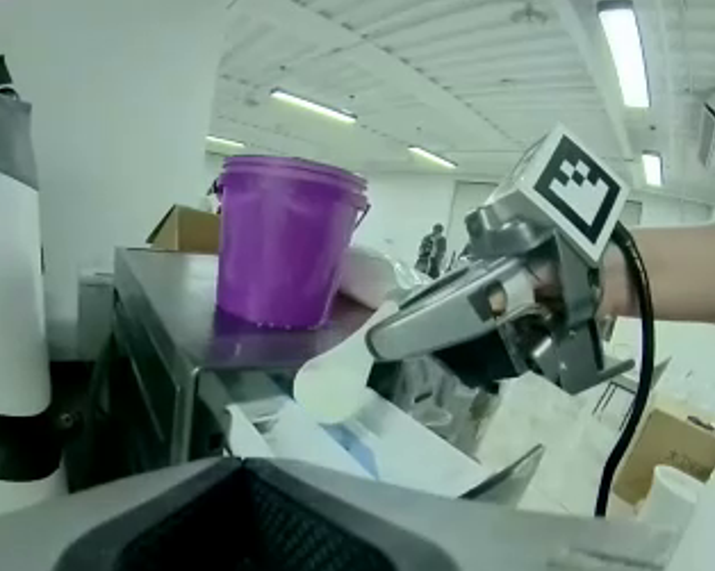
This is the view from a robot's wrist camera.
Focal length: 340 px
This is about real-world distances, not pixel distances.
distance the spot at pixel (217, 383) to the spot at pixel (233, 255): 150 millimetres.
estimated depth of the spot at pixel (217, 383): 228 millimetres.
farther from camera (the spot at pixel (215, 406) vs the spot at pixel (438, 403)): The spot at pixel (438, 403).
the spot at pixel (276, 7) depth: 2147 millimetres.
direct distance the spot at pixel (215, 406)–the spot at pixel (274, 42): 3417 millimetres.
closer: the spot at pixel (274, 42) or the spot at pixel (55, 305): The spot at pixel (55, 305).
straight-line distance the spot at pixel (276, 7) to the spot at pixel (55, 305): 2566 millimetres.
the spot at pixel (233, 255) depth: 333 millimetres.
